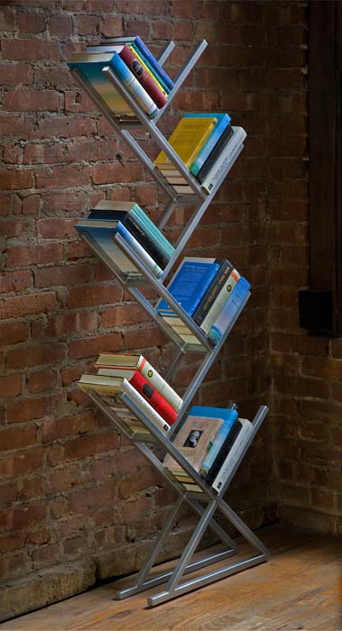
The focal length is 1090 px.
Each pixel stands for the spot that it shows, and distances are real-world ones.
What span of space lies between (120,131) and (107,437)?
38.5 inches

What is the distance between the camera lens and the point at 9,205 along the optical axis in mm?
3092

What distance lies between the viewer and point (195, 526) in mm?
3766

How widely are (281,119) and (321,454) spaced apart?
1.21 meters

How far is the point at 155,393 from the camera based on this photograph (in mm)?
3182

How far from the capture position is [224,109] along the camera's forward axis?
3.75 m

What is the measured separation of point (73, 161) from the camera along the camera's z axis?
3.28 metres

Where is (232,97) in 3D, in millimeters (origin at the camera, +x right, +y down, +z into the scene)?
(213, -756, 3779)

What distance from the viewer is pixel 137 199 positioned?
3.49 metres

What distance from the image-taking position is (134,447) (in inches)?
139

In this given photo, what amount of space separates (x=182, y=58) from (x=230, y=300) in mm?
856

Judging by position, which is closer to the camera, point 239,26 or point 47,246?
point 47,246

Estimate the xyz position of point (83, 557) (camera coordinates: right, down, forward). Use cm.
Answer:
(-27, 76, 341)

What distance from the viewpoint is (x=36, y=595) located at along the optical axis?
3.25m

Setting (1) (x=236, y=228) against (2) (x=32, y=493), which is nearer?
(2) (x=32, y=493)

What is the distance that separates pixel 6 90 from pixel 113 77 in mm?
350

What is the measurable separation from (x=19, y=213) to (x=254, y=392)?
4.21 feet

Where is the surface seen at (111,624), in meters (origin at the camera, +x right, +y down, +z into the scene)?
(-0.17, 0.88, 3.11)

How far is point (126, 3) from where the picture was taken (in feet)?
11.1

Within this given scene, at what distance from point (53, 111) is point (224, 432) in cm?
110
